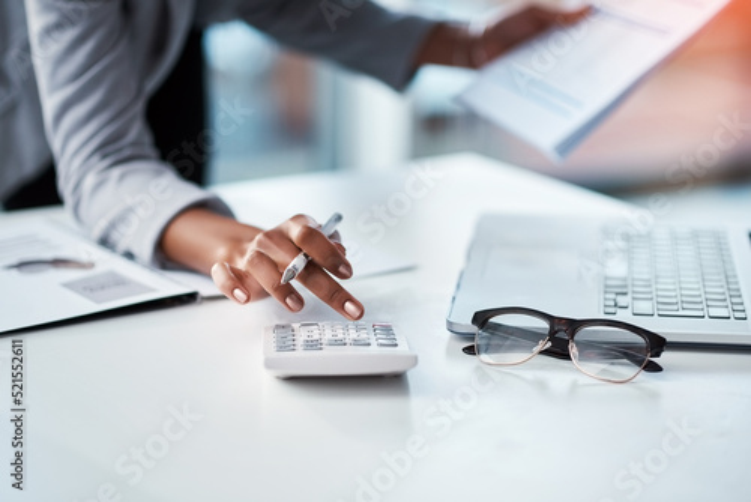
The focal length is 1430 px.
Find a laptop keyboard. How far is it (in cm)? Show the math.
Position in the image: (672, 275)
Endpoints: (604, 269), (738, 281)
Apparent size = sqrt((738 - 604)^2 + (281 - 269)^2) = 135 px
True size ≈ 11.1 cm
Depth = focal length * true size / apparent size = 1430 * 11.1 / 135 = 117.6 cm
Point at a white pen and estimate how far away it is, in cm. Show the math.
Position in the image: (307, 257)
Endpoints: (283, 283), (340, 214)
Apparent size = sqrt((340 - 283)^2 + (283 - 214)^2) = 89 px
True size ≈ 6.9 cm
Depth = focal length * true size / apparent size = 1430 * 6.9 / 89 = 110.9 cm
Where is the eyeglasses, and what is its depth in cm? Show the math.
Position in the image: (565, 341)
Endpoints: (476, 331), (660, 353)
Apparent size = sqrt((660 - 476)^2 + (353 - 331)^2) = 185 px
True size ≈ 13.7 cm
Depth = focal length * true size / apparent size = 1430 * 13.7 / 185 = 105.9 cm
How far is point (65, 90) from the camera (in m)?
1.315
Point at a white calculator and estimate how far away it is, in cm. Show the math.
Position in the image: (335, 349)
Endpoints: (263, 349), (416, 355)
Apparent size = sqrt((416 - 263)^2 + (355 - 349)^2) = 153 px
True size ≈ 11.0 cm
Depth = focal length * true size / apparent size = 1430 * 11.0 / 153 = 102.8 cm
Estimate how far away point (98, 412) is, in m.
0.989
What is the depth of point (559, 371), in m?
1.051
